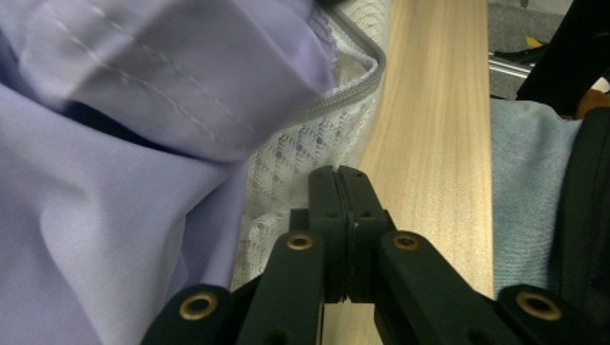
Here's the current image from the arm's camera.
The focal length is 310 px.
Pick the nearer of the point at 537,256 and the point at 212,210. The point at 212,210, it seems.
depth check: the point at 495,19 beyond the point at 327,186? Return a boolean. True
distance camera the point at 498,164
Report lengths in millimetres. Roughly 216mm.
